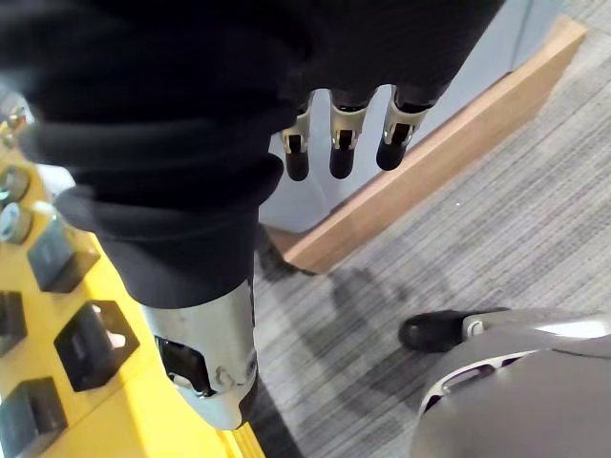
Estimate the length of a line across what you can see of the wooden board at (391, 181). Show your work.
Physical size ≈ 52.0 cm
Edge pixels: (284, 259), (579, 46)
Apparent size = √((579 - 284)² + (259 - 46)²) = 364 px
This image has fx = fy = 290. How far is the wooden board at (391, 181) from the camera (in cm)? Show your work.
Distance from the camera = focal length · physical size / apparent size = 290 · 52.0 / 364 = 41.4 cm
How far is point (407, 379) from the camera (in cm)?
52.4
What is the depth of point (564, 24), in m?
0.370
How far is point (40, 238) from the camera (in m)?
0.549
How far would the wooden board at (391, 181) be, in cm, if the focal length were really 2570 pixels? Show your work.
Distance from the camera = focal length · physical size / apparent size = 2570 · 52.0 / 364 = 367.1 cm
